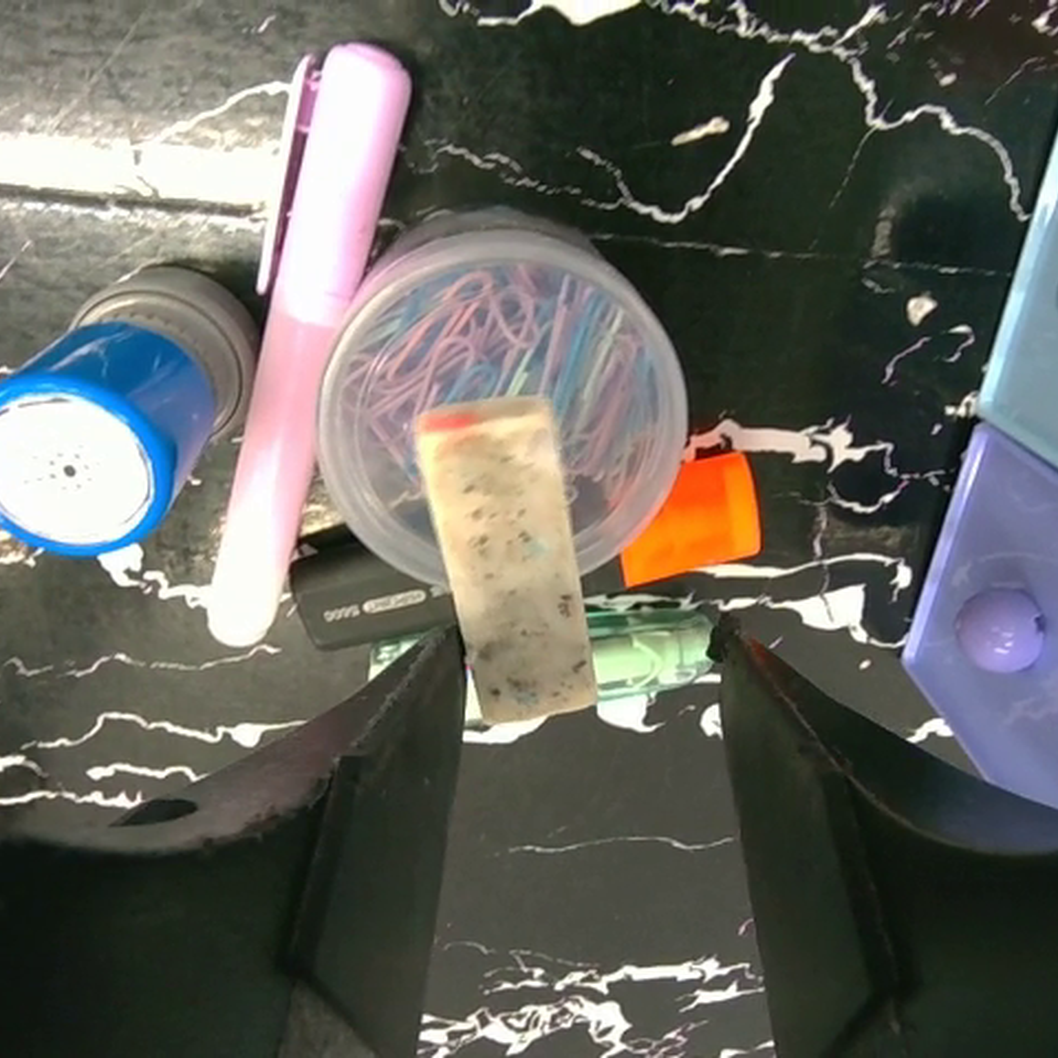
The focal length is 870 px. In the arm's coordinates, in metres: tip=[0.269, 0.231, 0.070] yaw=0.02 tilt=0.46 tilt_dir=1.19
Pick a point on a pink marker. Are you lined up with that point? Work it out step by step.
Pink marker: pixel (351, 98)
Spot straight below the gripper: (586, 650)
Gap right in the picture ≈ -0.031 m
Gap up in the picture ≈ 0.087 m
Picture right, in the arm's axes = (cos(yaw), sin(yaw)) = (cos(0.02), sin(0.02)) = (1.000, 0.020)
Picture up, in the arm's axes = (-sin(yaw), cos(yaw)) = (-0.020, 1.000)
Move = gap right × picture right + gap up × picture up = -0.031 × (1.000, 0.020) + 0.087 × (-0.020, 1.000) = (-0.033, 0.086) m
New position = tip + move = (0.269, 0.231) + (-0.033, 0.086) = (0.236, 0.317) m
Length of the move = √((-0.033)² + 0.086²) = 0.092 m
Lined up (within 0.02 m)? 0.092 ≥ 0.02, so no
